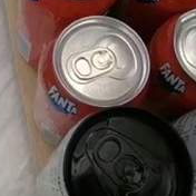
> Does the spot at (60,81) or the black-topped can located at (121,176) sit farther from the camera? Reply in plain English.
Farther: the spot at (60,81)
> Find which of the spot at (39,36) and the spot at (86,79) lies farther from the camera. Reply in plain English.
My answer is the spot at (39,36).
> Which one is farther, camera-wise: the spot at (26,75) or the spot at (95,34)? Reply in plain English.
The spot at (26,75) is the more distant one.
